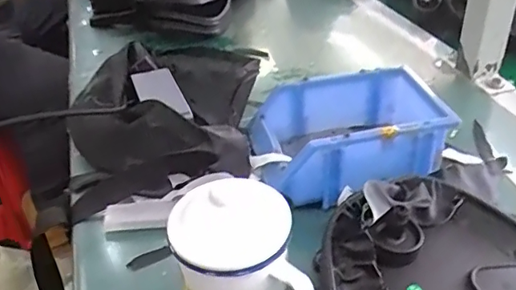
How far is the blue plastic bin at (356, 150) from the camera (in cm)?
51.6
